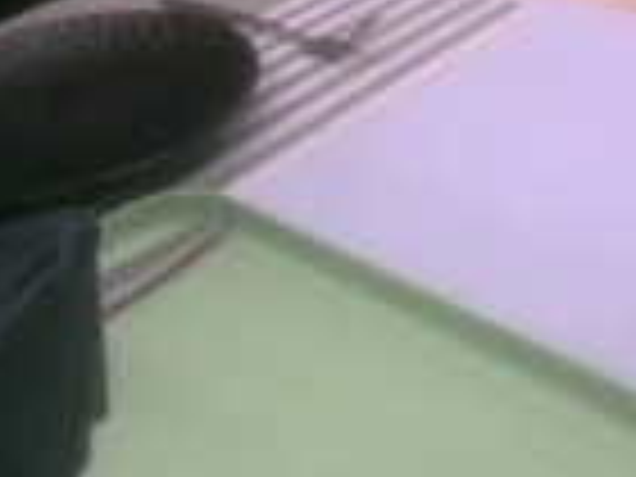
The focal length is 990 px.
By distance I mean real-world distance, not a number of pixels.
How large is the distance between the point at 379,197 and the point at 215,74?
0.134 m

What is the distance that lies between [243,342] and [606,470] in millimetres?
134

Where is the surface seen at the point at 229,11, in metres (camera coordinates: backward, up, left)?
(-0.620, 0.144, 0.055)

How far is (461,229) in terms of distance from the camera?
0.403m

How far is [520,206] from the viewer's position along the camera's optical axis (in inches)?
16.21

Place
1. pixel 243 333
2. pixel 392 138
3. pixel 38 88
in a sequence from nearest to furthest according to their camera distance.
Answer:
pixel 243 333 < pixel 392 138 < pixel 38 88

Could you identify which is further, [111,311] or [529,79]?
[529,79]

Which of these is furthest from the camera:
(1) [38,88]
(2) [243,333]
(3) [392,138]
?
(1) [38,88]

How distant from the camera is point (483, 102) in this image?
1.604 ft

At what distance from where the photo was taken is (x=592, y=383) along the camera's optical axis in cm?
31.1

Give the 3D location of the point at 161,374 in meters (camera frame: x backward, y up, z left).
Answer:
(-0.349, -0.047, 0.054)

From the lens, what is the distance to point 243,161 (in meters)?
0.469

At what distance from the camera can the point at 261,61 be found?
55.5cm

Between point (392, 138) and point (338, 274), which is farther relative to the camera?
point (392, 138)

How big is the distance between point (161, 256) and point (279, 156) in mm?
89

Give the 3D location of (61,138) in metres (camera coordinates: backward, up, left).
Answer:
(-0.500, 0.051, 0.128)

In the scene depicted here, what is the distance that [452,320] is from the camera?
0.345 m

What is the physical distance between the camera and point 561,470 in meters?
0.293

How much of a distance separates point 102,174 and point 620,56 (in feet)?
0.896

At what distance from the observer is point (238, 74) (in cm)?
50.4

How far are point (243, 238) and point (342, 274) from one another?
0.054 m

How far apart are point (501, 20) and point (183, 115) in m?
0.201
